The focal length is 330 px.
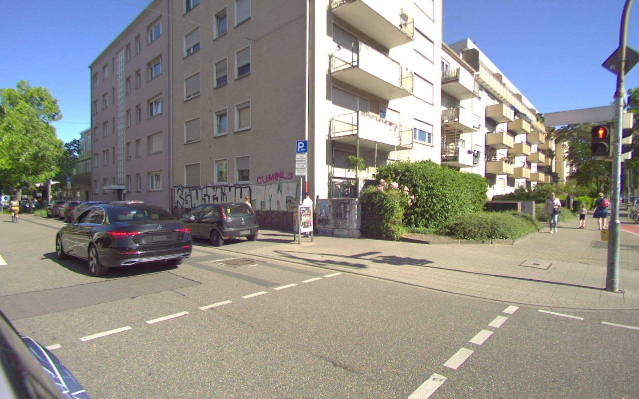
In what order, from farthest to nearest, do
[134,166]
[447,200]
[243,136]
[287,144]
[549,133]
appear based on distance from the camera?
[549,133]
[134,166]
[243,136]
[287,144]
[447,200]

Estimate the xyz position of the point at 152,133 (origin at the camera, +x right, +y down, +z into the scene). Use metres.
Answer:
(-12.28, -4.74, 25.14)

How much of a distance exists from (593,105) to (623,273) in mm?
3624

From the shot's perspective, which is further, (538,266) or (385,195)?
(385,195)

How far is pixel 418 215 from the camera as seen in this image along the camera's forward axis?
1246 cm

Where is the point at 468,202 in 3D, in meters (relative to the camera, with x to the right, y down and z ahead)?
(6.75, 0.18, 14.56)

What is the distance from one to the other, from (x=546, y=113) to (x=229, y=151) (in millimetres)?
14838

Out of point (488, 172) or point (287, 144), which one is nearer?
point (287, 144)

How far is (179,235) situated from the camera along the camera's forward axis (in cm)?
653

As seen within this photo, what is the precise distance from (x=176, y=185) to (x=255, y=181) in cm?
874

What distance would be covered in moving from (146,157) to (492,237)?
24.6m

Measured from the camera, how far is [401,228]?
11.6m

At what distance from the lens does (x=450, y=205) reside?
1283cm

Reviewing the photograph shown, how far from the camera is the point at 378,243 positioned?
11097mm

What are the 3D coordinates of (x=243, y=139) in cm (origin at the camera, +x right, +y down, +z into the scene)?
(-370, -298, 1728)

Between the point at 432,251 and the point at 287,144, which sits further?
the point at 287,144

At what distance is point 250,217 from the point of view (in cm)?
1142

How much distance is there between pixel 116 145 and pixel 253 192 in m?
21.4

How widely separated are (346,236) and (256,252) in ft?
12.7

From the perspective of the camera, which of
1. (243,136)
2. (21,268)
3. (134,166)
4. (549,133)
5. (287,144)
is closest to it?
(21,268)

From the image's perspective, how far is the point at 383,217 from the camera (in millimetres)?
11477

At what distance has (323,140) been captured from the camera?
1431 centimetres

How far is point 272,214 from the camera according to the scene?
1574 centimetres
